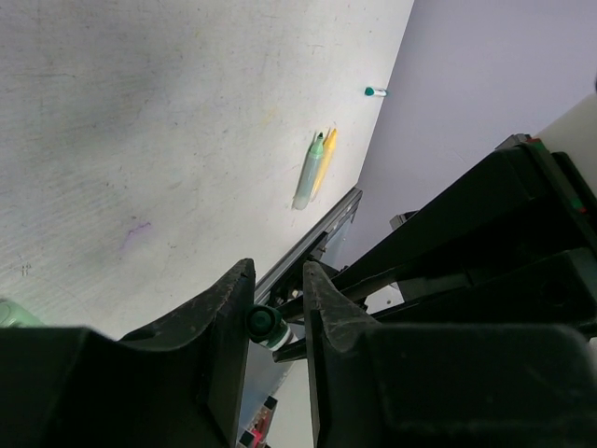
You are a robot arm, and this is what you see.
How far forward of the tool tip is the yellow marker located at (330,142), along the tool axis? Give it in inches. 12.1
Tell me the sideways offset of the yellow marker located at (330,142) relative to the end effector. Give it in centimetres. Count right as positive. 5.4
